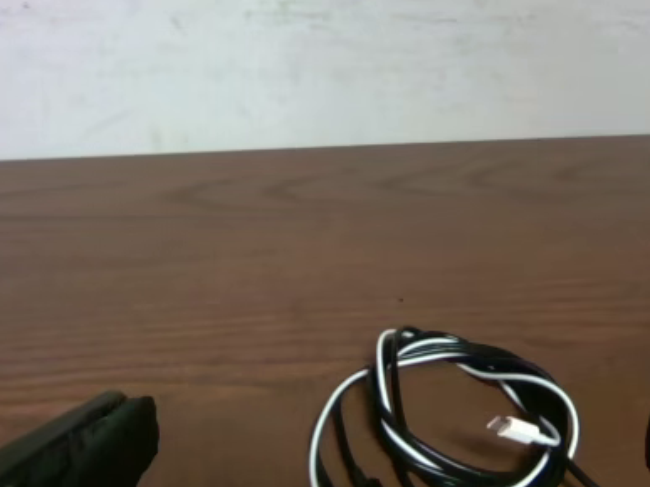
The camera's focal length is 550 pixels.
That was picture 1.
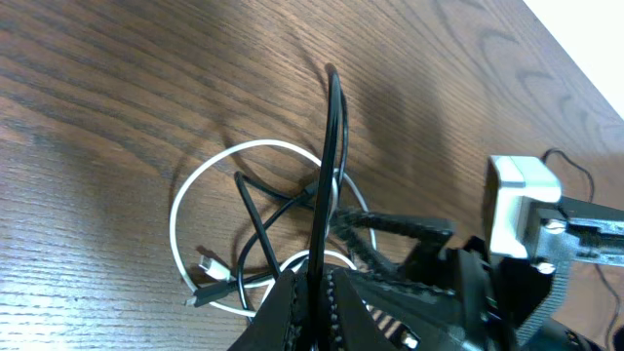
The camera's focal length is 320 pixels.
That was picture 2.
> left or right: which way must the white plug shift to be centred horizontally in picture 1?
left
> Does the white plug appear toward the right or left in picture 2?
left
